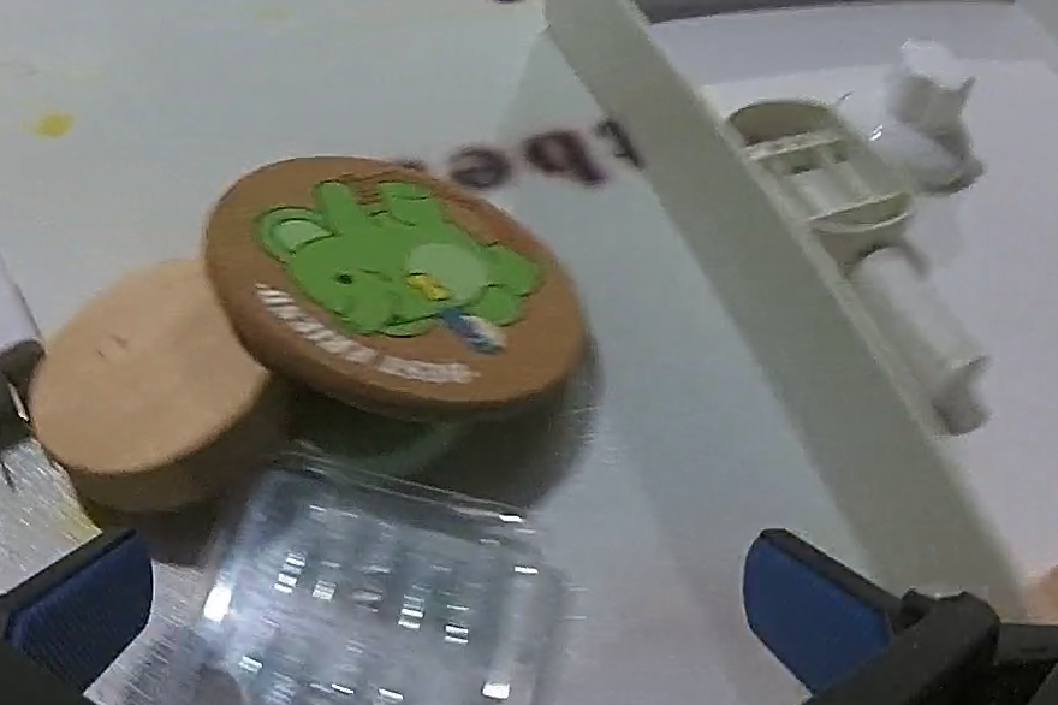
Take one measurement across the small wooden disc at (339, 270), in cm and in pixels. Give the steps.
Physical span ≈ 9.4 cm
Edge pixels: (209, 221), (579, 360)
Span in the image = √((579 − 209)² + (360 − 221)²) = 395 px
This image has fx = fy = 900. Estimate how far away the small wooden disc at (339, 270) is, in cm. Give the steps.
Depth = focal length × physical span ÷ span in the image = 900 × 9.4 ÷ 395 = 21.4 cm
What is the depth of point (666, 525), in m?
0.204
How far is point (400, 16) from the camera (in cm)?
32.8
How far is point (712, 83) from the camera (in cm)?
30.4
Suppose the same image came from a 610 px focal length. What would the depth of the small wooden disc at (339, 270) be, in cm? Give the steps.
Depth = focal length × physical span ÷ span in the image = 610 × 9.4 ÷ 395 = 14.5 cm
